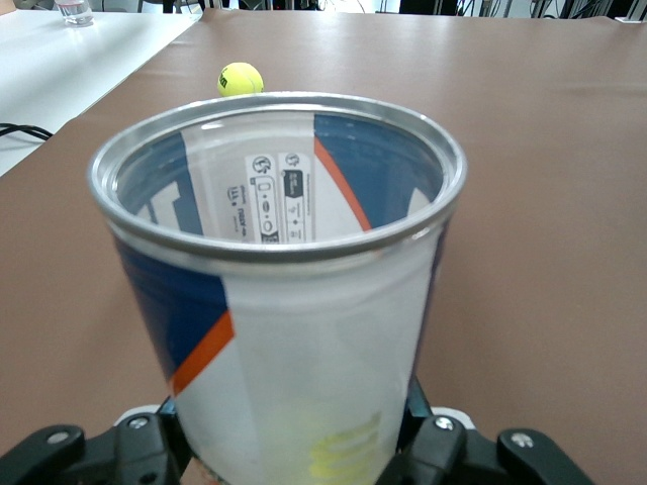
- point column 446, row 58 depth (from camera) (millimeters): 810
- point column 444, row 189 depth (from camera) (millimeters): 103
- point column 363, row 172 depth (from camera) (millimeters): 140
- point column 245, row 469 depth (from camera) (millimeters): 108
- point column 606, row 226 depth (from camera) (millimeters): 395
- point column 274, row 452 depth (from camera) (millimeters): 102
